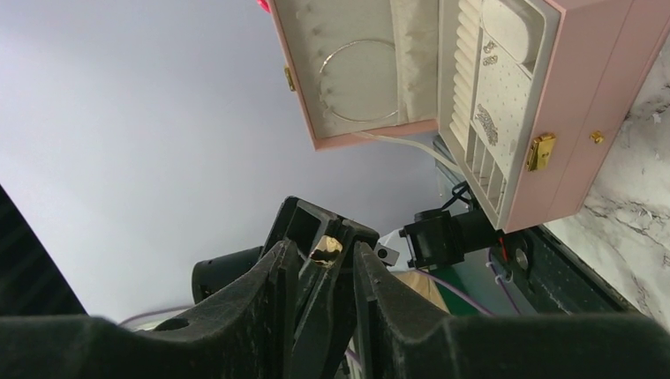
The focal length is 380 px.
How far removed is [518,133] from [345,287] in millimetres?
180

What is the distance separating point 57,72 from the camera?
27.71 inches

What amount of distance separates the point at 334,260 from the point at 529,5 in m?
0.216

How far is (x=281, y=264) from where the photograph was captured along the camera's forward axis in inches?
4.42

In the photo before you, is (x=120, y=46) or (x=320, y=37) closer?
(x=320, y=37)

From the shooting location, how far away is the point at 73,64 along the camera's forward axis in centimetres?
70.0

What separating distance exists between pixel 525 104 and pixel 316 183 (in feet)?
1.992

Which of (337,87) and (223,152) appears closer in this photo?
(337,87)

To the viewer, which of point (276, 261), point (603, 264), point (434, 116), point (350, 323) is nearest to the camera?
point (276, 261)

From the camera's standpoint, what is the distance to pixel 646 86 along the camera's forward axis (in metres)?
0.268

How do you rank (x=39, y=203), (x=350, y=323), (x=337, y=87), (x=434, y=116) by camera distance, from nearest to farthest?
(x=350, y=323)
(x=337, y=87)
(x=434, y=116)
(x=39, y=203)

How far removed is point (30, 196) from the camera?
80.8 cm

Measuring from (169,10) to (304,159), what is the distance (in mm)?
371

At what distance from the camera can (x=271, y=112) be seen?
2.543 feet

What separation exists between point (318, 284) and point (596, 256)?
1.092ft

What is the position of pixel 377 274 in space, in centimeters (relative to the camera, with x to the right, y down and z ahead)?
(1.1, 2.3, 10.2)

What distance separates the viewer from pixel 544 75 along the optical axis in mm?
249

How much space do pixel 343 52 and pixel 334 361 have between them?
0.330 m

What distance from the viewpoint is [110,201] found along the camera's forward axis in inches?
32.54

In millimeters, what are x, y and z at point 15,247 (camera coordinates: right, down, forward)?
(-1825, 331, 2170)

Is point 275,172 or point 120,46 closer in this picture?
point 120,46

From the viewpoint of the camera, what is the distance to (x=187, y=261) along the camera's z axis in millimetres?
911

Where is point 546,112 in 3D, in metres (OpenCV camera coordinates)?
(0.151, -0.055, 0.270)
